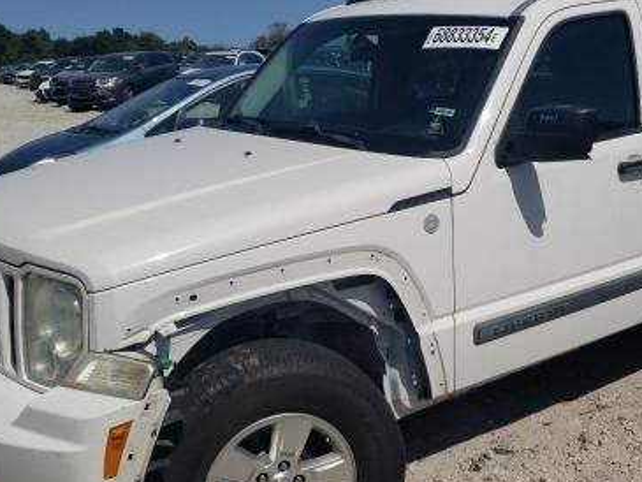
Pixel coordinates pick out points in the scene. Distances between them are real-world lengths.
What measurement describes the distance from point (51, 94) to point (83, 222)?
33121 millimetres

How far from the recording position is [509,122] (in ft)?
11.7

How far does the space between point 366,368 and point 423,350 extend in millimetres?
238

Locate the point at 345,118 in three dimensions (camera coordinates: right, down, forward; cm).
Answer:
(11, -53, 402)

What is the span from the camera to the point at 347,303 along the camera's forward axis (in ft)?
10.8

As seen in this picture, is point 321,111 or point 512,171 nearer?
point 512,171

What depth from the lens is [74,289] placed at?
2.91 meters

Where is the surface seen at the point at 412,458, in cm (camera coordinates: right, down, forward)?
(42, 99, 418)

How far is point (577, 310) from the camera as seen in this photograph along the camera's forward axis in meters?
3.88

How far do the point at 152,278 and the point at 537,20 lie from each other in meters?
1.94

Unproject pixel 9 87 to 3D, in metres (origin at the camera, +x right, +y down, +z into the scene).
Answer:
(-19.72, -9.79, 60.81)

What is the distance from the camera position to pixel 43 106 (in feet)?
116

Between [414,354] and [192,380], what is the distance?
90 cm

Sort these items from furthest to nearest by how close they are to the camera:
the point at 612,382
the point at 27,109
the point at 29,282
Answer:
the point at 27,109 → the point at 612,382 → the point at 29,282

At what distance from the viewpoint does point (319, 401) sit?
312cm

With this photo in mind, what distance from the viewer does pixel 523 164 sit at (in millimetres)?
3588

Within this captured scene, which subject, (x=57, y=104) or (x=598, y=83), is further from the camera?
(x=57, y=104)

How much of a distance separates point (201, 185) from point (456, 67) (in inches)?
46.1

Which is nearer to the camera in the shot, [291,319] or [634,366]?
[291,319]

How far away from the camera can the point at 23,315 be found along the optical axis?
3.09 meters

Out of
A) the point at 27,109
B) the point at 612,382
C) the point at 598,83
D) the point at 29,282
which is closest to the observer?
the point at 29,282

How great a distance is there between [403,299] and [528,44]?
3.92 ft

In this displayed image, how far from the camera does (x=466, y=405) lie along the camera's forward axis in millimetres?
4650
